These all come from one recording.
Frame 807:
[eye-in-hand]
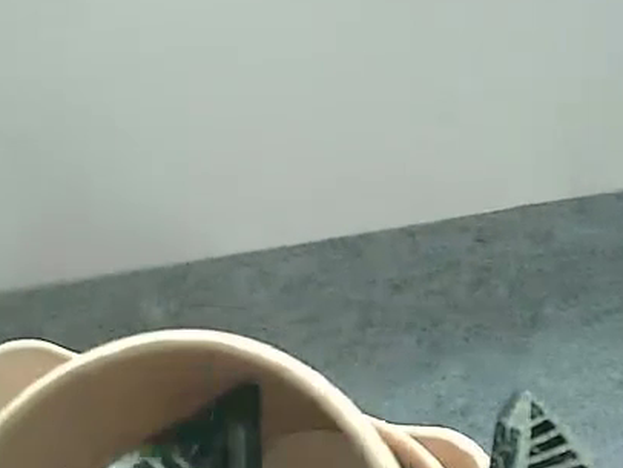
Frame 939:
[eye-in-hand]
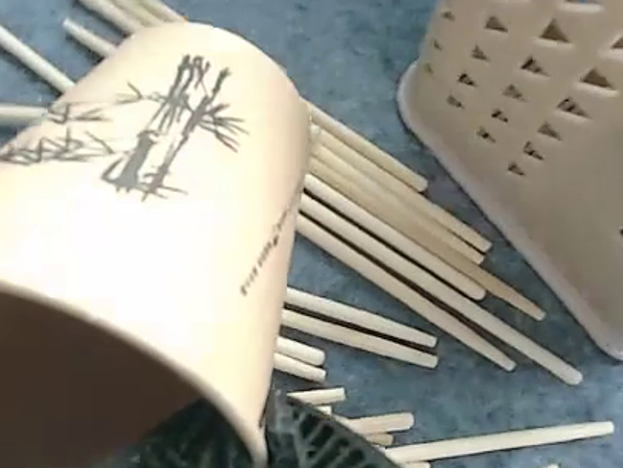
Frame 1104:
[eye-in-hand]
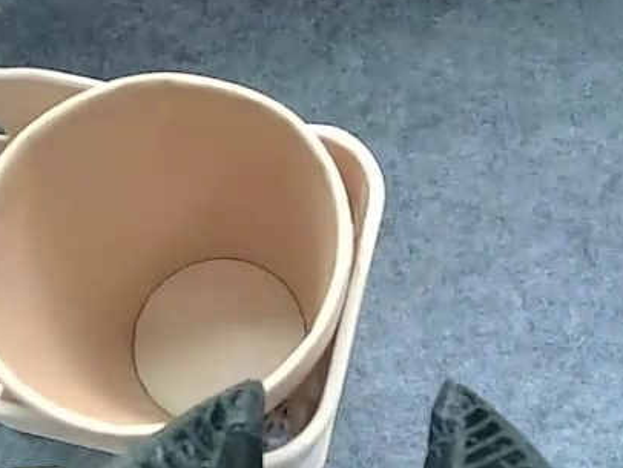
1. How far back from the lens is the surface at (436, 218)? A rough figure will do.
Approx. 12 in.
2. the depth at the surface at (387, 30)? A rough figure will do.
Approx. 14 in.
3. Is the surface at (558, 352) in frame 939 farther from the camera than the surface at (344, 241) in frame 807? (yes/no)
No.
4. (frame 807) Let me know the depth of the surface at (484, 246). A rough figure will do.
Approx. 17 in.
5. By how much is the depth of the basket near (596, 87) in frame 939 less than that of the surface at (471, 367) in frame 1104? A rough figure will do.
5 in.
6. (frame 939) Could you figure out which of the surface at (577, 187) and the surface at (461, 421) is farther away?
The surface at (461, 421).
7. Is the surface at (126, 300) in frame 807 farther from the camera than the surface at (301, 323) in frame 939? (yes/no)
Yes.
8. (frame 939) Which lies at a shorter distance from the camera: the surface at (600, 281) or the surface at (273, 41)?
The surface at (600, 281).
